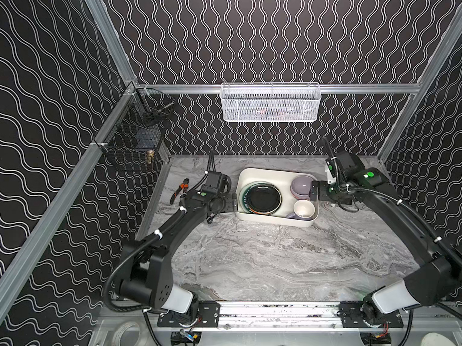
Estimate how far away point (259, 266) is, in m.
0.864
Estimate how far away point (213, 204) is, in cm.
63.9
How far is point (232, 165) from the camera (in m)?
1.191
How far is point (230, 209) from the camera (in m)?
0.798
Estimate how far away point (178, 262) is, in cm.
87.0
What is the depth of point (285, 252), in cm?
90.1
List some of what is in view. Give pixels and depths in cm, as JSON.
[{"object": "white wire mesh basket", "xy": [298, 104], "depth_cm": 96.3}, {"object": "orange black pliers", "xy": [186, 180], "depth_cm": 111.2}]
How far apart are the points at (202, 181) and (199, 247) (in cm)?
34.8
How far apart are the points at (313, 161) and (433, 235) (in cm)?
80.4
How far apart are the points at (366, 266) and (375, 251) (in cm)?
8.3
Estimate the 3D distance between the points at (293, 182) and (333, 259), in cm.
35.4
